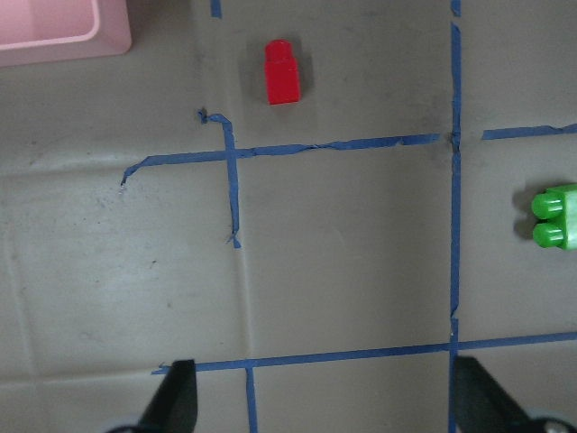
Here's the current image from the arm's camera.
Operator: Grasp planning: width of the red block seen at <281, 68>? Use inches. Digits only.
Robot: 1.2
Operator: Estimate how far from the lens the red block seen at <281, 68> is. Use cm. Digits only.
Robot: 39.6
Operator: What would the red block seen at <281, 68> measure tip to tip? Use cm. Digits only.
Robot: 6.1
